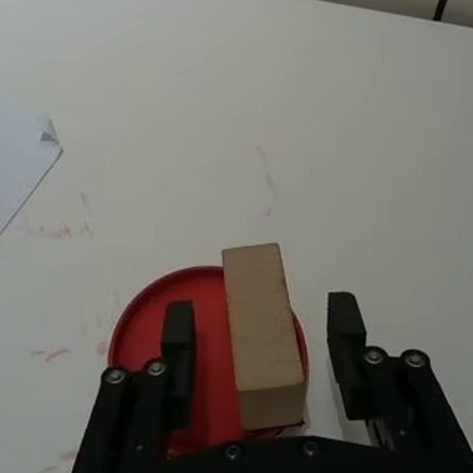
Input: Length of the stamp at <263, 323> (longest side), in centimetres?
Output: 5.0 centimetres end to end.
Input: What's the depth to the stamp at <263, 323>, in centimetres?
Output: It's 16.1 centimetres away.
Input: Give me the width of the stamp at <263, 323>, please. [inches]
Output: I'd say 0.7 inches.
